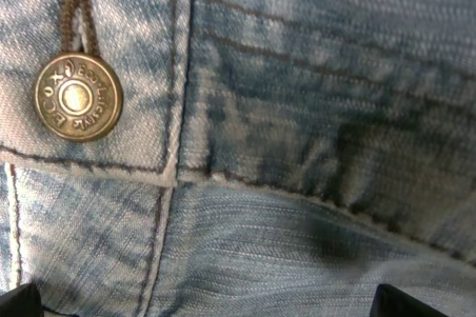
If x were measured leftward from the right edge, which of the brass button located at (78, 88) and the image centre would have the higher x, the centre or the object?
the object

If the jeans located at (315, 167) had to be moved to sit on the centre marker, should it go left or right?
left

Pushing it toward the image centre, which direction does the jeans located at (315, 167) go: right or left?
left

